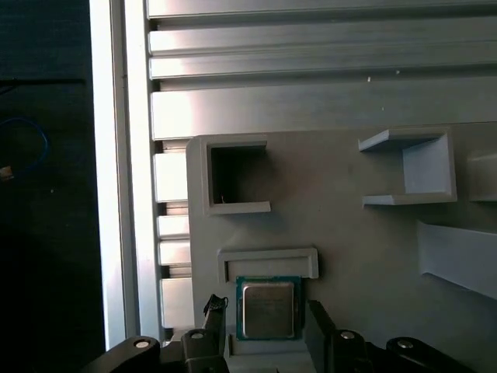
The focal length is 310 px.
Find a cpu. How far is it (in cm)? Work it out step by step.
Pixel: (268, 308)
Endpoints: (270, 277), (270, 339)
Size in pixels = 339 - 277 = 62 px
Actual size ~ 3.6 cm
Distance = focal length * actual size / size in pixels = 310 * 3.6 / 62 = 18.0 cm
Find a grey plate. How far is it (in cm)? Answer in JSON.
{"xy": [349, 257], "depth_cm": 19.0}
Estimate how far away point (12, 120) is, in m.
1.05
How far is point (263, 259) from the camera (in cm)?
17.9
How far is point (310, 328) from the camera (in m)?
0.13
